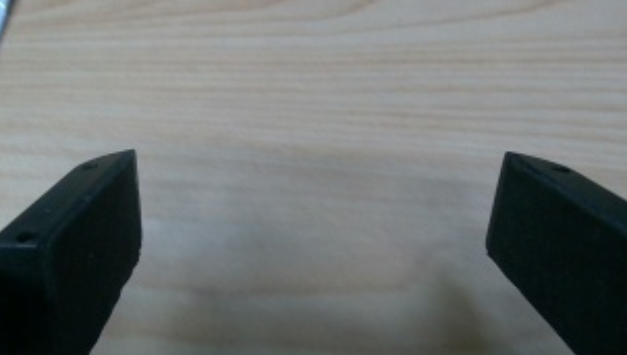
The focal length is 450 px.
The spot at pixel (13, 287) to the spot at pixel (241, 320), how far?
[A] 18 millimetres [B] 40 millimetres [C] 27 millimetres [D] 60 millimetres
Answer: D
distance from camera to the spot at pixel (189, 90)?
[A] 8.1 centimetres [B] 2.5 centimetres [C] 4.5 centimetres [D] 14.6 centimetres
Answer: D
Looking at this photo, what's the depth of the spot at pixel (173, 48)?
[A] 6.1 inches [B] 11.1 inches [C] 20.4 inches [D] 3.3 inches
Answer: A
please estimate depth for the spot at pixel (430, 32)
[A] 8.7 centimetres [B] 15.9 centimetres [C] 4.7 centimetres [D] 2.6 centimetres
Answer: B
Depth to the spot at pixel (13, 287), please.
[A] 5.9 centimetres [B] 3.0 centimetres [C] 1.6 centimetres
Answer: A
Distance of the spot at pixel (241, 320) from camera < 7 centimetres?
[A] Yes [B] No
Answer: B
